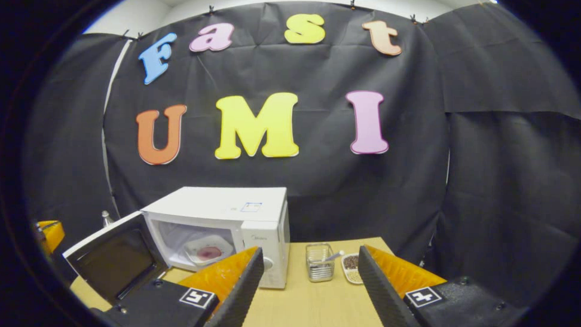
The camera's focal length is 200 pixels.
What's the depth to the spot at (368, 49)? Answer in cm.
Maybe 67.0 centimeters.

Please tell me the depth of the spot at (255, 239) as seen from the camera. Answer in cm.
I'd say 38.7 centimeters.

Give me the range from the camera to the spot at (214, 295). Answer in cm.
The depth is 6.3 centimeters.

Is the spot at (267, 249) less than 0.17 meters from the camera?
no

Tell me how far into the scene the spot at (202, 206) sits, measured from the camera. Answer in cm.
Close to 49.5 centimeters.

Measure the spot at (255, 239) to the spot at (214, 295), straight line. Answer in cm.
Best guess: 34.7 centimeters.

